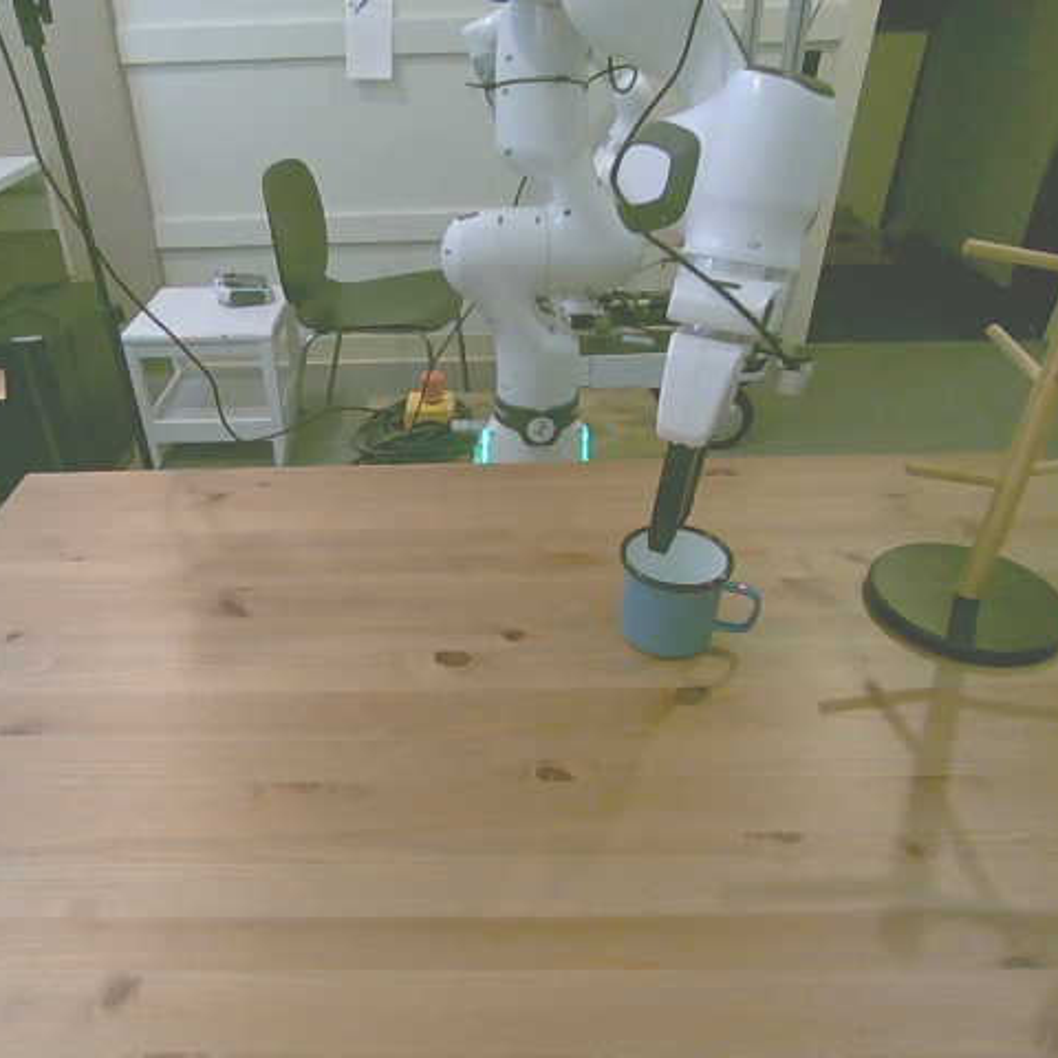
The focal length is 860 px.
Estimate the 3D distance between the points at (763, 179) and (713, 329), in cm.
10.8
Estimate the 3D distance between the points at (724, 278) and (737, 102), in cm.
11.8
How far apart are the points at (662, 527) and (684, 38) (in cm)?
43.6
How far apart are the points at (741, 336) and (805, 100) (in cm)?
16.0
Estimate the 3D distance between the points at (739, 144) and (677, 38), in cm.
23.1
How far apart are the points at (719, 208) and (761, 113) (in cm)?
6.3
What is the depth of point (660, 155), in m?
0.645
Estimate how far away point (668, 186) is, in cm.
64.1
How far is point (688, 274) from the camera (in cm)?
63.5
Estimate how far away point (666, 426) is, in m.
0.605
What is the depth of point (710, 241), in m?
0.620
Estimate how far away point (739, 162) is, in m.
0.594
